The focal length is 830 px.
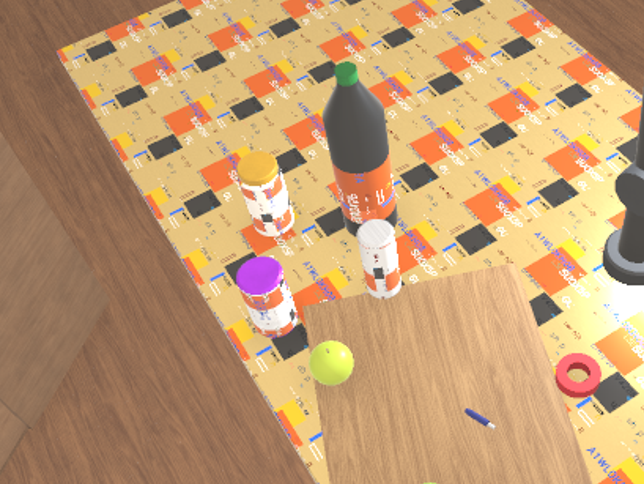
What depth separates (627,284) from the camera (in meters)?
1.198

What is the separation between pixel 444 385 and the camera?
114.9 centimetres

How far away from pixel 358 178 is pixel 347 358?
0.265 metres

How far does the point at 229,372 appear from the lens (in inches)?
91.12

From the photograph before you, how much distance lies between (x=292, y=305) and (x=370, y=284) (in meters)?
0.120

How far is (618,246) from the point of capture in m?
1.207

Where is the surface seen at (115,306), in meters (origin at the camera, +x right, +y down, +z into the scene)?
(-0.605, 0.194, 2.520)

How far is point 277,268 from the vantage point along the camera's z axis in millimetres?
1171

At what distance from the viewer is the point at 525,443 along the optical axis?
107.6 cm

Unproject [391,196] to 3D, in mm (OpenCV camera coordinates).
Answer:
(108, -70, 1286)

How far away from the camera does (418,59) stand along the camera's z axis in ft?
5.204

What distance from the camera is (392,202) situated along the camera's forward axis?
1301 millimetres
